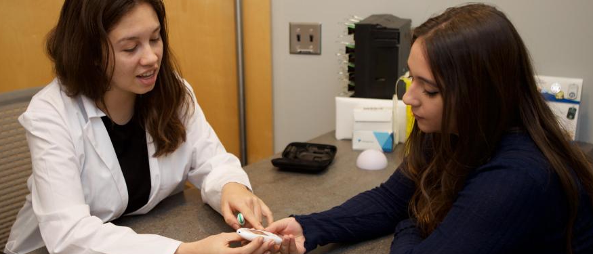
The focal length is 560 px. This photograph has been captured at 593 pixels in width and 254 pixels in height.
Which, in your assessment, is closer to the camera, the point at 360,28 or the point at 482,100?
the point at 482,100

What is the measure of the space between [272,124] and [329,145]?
852mm

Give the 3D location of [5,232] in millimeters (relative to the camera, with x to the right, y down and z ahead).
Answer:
(-800, 290, 1507)

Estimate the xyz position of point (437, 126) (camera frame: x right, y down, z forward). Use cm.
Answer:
(26, 0, 107)

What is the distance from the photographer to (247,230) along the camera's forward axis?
3.55ft

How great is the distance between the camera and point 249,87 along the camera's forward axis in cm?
264

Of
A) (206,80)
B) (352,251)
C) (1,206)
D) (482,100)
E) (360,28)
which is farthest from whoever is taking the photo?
(206,80)

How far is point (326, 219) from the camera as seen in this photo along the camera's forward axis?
1.20 meters

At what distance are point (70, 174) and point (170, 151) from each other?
30 centimetres

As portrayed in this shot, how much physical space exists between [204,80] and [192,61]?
0.37 ft

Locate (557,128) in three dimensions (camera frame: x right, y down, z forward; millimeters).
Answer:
(467, 3, 1039)

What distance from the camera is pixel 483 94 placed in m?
0.99

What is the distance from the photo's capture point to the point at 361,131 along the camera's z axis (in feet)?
6.15

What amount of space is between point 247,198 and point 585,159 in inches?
27.1

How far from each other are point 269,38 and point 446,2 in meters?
0.79

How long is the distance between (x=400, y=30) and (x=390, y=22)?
96mm

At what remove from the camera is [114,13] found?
1.22 m

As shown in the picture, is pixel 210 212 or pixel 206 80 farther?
pixel 206 80

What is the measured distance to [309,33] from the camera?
240 centimetres

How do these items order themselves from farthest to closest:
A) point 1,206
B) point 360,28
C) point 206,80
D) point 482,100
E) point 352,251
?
point 206,80, point 360,28, point 1,206, point 352,251, point 482,100

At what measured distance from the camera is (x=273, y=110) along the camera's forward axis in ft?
8.56

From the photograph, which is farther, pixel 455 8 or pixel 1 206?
pixel 1 206

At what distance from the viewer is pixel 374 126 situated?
187 cm
